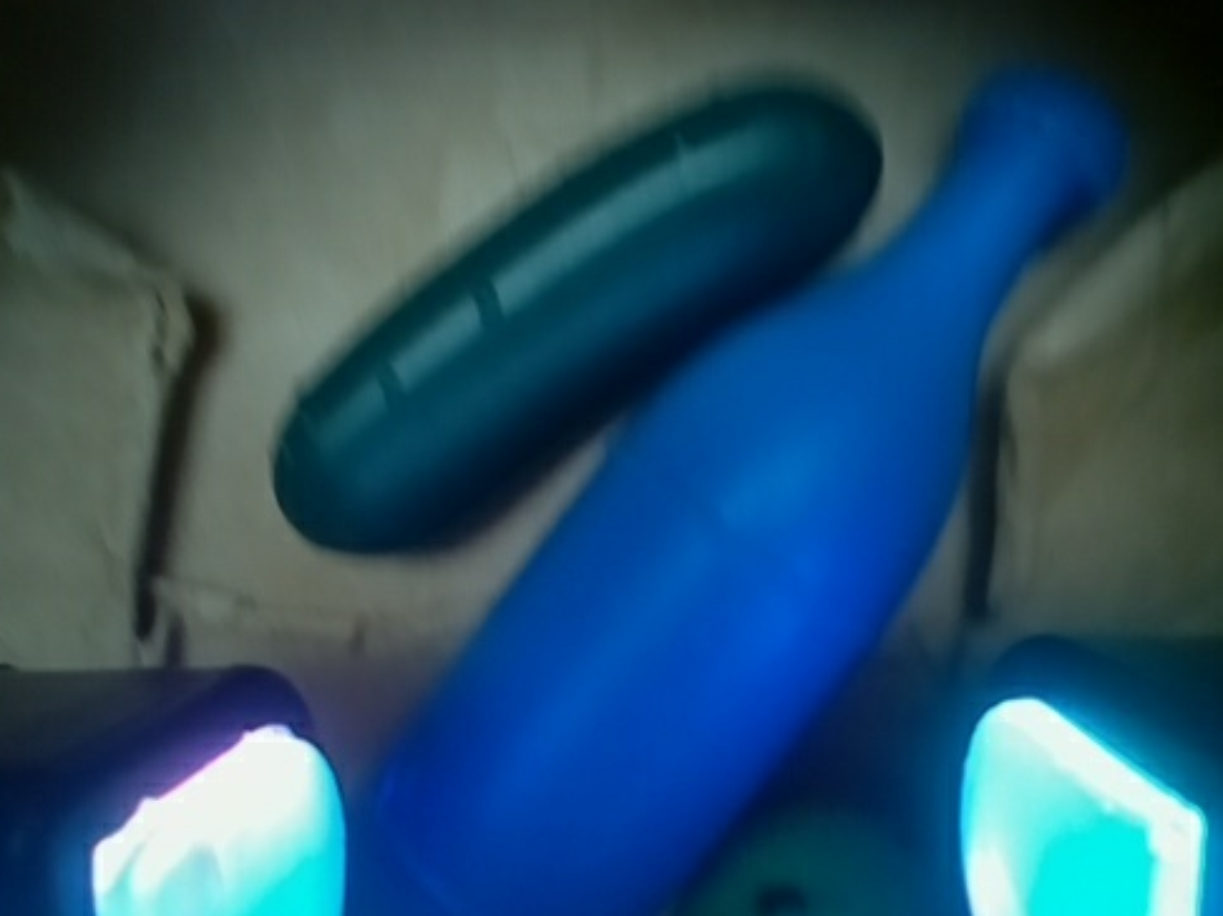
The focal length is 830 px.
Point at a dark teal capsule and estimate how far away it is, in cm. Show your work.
Location: (575, 308)
Endpoints: (290, 523), (846, 106)
Apparent size = √((846 - 290)² + (523 - 106)²) = 695 px
Actual size ≈ 7.1 cm
Depth = focal length · actual size / apparent size = 830 · 7.1 / 695 = 8.5 cm
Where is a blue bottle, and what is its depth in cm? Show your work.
Location: (708, 600)
Endpoints: (612, 455), (867, 646)
Apparent size = √((867 - 612)² + (646 - 455)²) = 319 px
Actual size ≈ 3.0 cm
Depth = focal length · actual size / apparent size = 830 · 3.0 / 319 = 7.8 cm
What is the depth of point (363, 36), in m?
0.098
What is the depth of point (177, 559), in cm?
10.4
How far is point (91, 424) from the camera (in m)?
0.101
